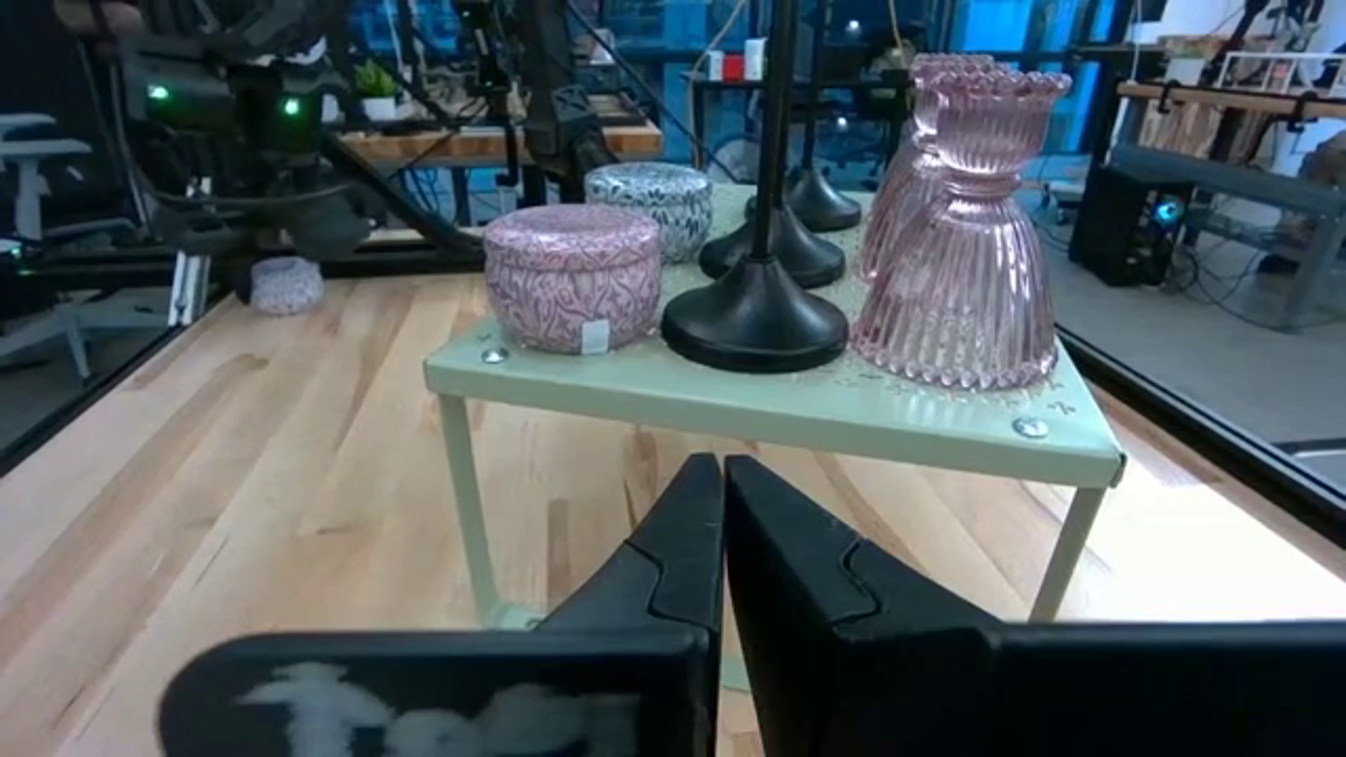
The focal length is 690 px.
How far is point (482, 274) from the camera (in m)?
0.726
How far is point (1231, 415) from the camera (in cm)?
210.2
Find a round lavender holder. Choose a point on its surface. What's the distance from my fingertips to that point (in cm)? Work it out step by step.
Where the fingertips would meet: at (738, 496), depth ≈ 10.9 cm
Round lavender holder: at (573, 253), depth ≈ 22.1 cm
Forward = object depth − fingertip depth = 22.1 − 10.9 = 11.2 cm
Right of the fingertips ≈ -4.2 cm
Down from the fingertips ≈ -5.9 cm
Straight-line distance = √(forward² + right² + down²) = √(11.2² + (-4.2)² + (-5.9)²) = 13.3 cm
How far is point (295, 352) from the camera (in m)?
0.555
